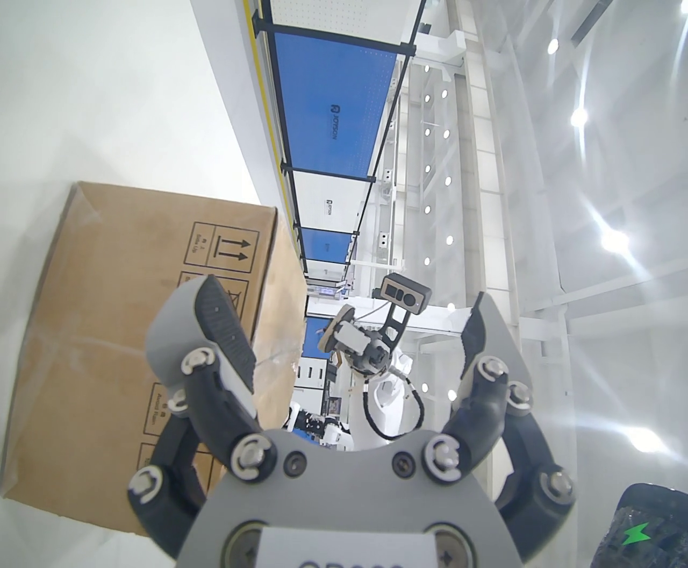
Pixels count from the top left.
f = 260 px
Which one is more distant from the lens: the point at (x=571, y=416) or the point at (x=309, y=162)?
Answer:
point at (x=571, y=416)
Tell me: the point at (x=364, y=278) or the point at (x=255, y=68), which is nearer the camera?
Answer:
point at (x=255, y=68)
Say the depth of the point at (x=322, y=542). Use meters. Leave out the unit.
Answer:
0.05
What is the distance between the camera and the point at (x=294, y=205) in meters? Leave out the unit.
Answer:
3.73
